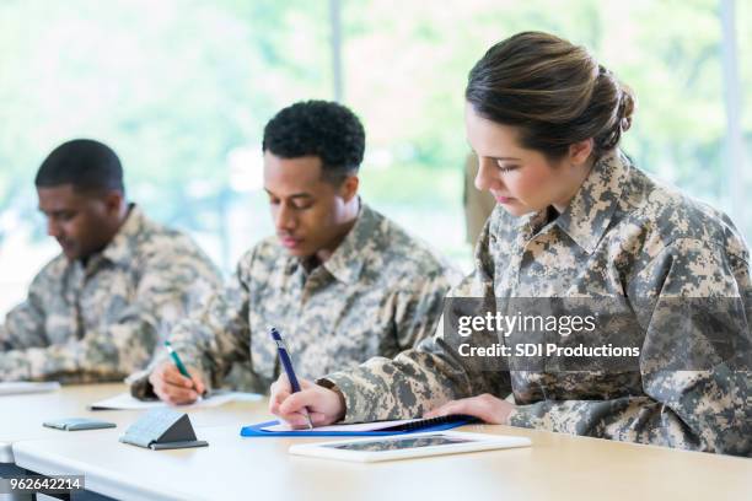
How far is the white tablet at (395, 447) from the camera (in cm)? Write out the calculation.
Edge pixels: (298, 455), (524, 437)
Physical span: about 36.1 cm
Apparent span = sqrt((524 - 298)^2 + (455 - 437)^2) = 227 px
Focal length: about 2190 px
Distance = focal length * physical span / apparent span = 2190 * 36.1 / 227 = 348.3 cm
